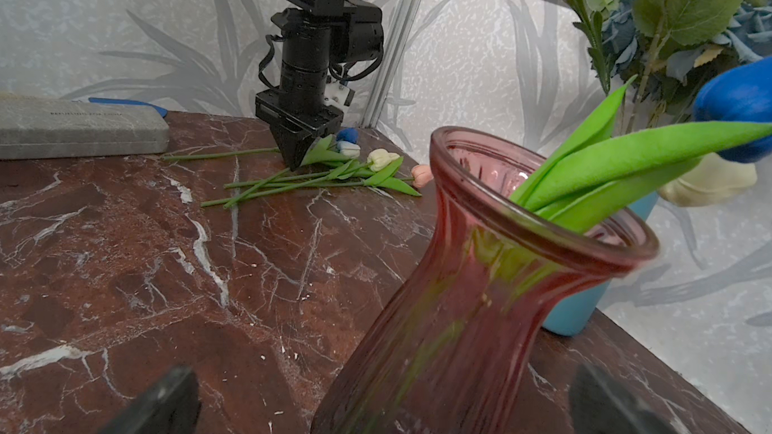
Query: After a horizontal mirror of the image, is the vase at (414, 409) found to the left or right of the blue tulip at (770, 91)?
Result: right
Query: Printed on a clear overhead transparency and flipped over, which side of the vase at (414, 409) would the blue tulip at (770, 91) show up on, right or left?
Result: left
